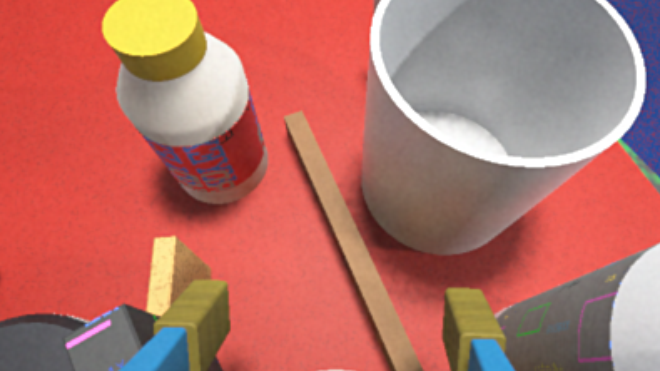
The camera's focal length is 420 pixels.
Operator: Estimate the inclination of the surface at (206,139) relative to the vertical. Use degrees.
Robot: 0
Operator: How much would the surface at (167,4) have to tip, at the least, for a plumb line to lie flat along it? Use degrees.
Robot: 90
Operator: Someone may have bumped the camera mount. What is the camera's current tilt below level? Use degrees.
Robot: 66
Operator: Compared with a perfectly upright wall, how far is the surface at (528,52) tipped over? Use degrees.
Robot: 1
